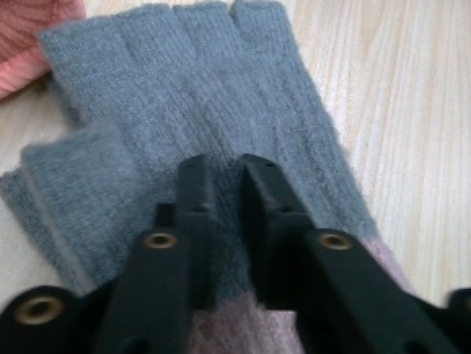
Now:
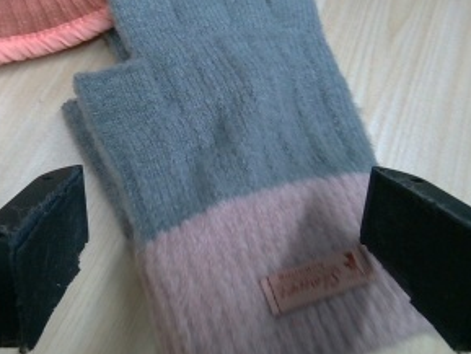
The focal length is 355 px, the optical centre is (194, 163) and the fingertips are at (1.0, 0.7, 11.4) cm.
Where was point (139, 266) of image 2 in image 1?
out of view
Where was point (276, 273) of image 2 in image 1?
out of view
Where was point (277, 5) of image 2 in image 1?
[247, 26]
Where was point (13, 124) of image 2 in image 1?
out of view
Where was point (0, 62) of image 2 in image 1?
out of view
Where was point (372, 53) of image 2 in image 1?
[348, 68]
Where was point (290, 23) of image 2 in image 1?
[264, 48]
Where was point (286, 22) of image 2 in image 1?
[259, 46]
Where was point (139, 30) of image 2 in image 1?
[87, 79]
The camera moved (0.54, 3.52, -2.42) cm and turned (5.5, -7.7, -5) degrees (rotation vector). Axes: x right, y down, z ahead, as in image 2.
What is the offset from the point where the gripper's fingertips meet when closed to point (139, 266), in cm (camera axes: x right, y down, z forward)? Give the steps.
Same point in image 1: out of view, so can't triangulate
Depth ≈ 12.1 cm
Right of the camera = (x - centre x) · depth / focal length = (139 - 194) · 12.1 / 355 = -1.9 cm
Down from the camera = (y - centre y) · depth / focal length = (266 - 163) · 12.1 / 355 = 3.5 cm
From the fingertips = (right, down, depth) - fingertips = (-1.9, 3.5, 12.1) - (1.0, 0.7, 11.4) = (-2.9, 2.8, 0.7) cm
Is that point where the fingertips would close? no
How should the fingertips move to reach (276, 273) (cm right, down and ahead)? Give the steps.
Same point in image 1: out of view, so can't triangulate
Depth ≈ 12.0 cm
Right of the camera = (x - centre x) · depth / focal length = (276 - 194) · 12.0 / 355 = 2.8 cm
Down from the camera = (y - centre y) · depth / focal length = (273 - 163) · 12.0 / 355 = 3.7 cm
From the fingertips = (right, down, depth) - fingertips = (2.8, 3.7, 12.0) - (1.0, 0.7, 11.4) = (1.8, 3.0, 0.6) cm
Is that point where the fingertips would close? no
